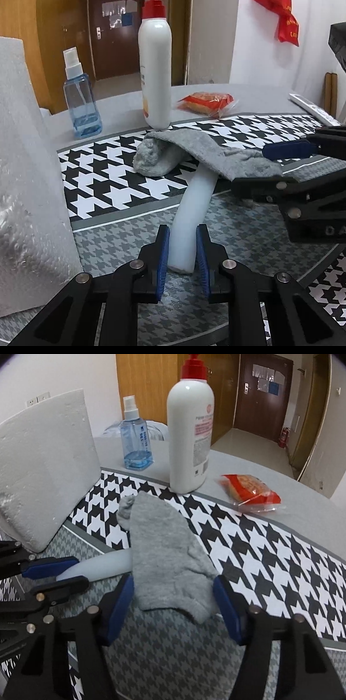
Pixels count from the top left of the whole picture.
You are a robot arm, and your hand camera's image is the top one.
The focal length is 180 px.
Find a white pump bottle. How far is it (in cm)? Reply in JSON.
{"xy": [155, 76], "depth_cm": 17.6}
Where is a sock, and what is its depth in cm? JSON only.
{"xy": [210, 153], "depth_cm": 16.5}
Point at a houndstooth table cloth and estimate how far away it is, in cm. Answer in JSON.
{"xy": [111, 181], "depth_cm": 17.1}
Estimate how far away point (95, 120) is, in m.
0.220
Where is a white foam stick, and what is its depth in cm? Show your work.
Pixel: (195, 202)
Opposite edges: (175, 214), (202, 221)
Apparent size = √((202 − 175)² + (221 − 214)²) = 28 px
True size ≈ 2.2 cm
Depth = focal length × true size ÷ apparent size = 180 × 2.2 ÷ 28 = 14.1 cm
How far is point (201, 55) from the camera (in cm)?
135.8
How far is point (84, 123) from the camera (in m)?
0.210
